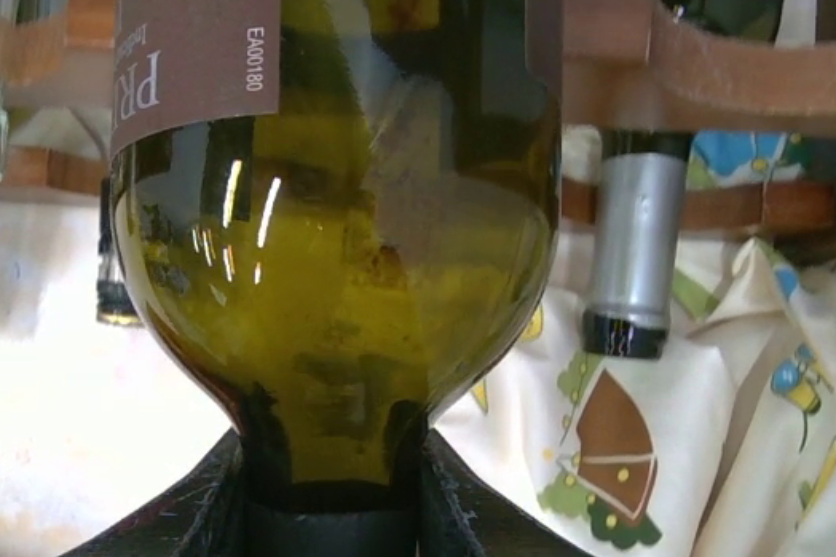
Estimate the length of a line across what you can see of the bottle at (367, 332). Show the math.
Physical span ≈ 6.0 cm
Edges: (148, 328), (515, 336)
Span in pixels = √((515 − 148)² + (336 − 328)²) = 367 px
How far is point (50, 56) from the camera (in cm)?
16.1
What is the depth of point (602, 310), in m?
0.239
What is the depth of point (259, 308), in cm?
9.9
